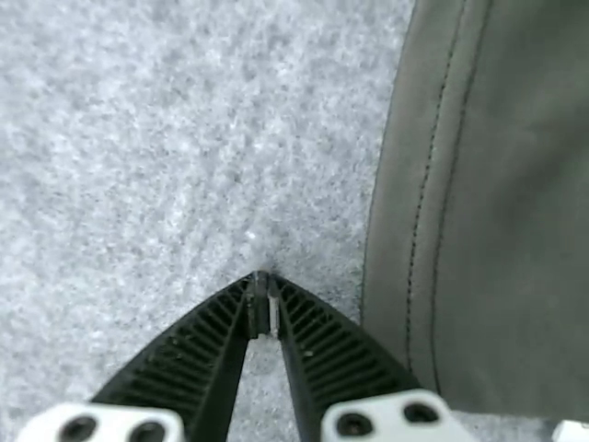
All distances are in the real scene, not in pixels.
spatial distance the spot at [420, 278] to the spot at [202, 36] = 8.7 cm.
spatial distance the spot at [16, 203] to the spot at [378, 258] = 10.3 cm.
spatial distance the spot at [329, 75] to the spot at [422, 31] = 2.5 cm.
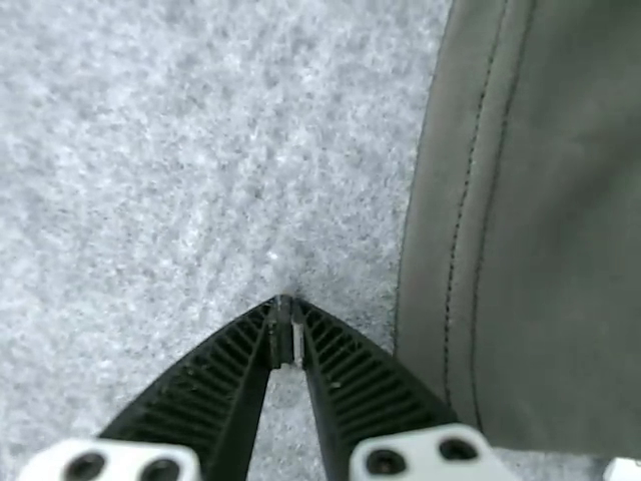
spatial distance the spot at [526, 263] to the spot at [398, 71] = 5.7 cm.
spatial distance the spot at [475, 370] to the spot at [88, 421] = 10.6 cm.
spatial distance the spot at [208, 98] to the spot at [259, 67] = 1.5 cm.
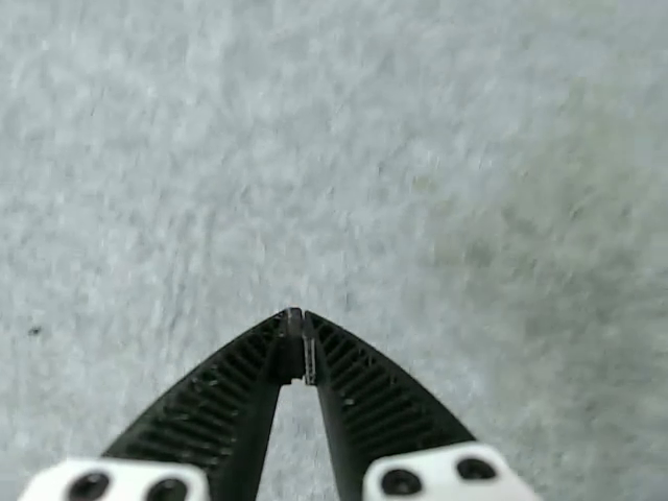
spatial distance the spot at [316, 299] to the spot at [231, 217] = 6.3 cm.
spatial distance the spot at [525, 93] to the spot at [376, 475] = 23.7 cm.
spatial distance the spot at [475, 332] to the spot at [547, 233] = 6.3 cm.
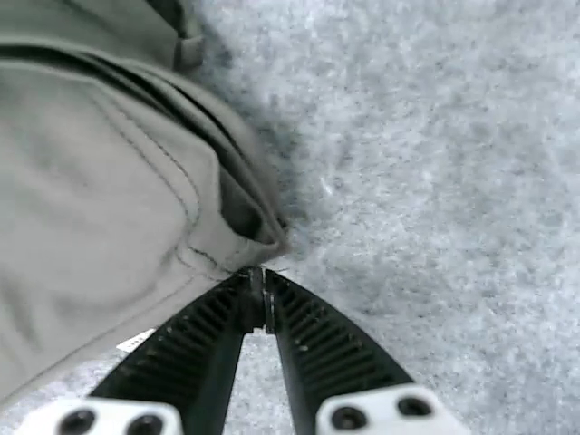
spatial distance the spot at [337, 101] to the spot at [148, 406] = 10.2 cm.
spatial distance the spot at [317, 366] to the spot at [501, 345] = 11.7 cm.
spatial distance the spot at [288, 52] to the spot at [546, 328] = 14.7 cm.
